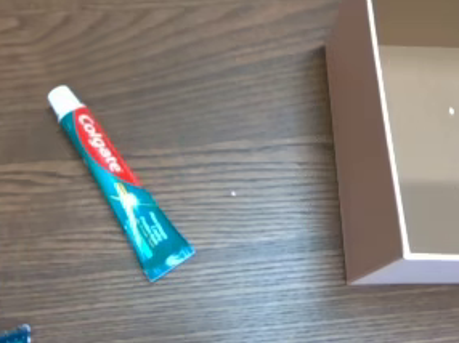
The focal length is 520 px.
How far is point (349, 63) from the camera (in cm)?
34.2
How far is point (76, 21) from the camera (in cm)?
40.6
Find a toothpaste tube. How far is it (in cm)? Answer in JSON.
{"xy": [162, 249], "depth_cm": 32.4}
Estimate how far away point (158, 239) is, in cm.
32.6
